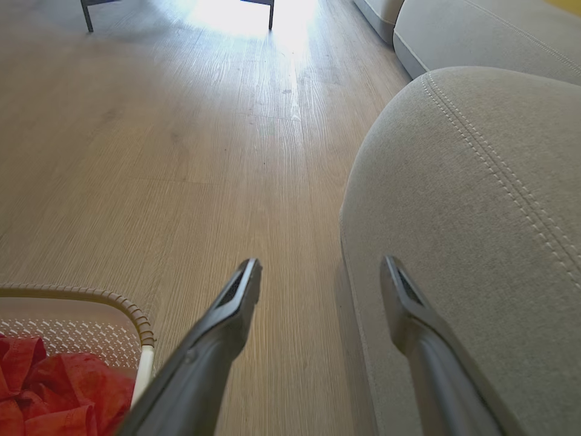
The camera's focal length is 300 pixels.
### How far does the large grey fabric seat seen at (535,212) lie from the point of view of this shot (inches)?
6.3 in.

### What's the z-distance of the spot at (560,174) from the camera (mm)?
167 mm, roughly.

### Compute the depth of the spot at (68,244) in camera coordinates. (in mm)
Somewhere near 489 mm.

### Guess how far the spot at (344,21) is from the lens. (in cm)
Depth: 160.5 cm.

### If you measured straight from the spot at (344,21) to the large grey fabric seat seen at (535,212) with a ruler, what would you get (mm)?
approx 1810 mm

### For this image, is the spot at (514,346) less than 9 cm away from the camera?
No.

